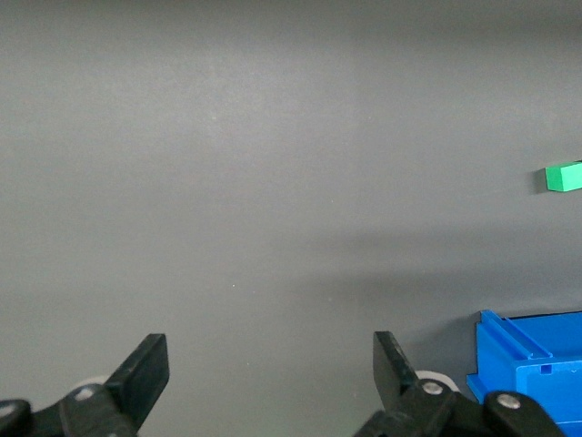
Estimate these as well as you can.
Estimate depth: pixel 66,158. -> 55.6 cm.
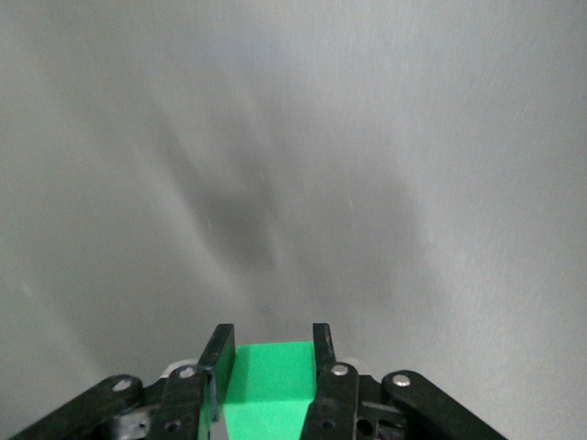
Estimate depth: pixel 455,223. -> 19.6 cm.
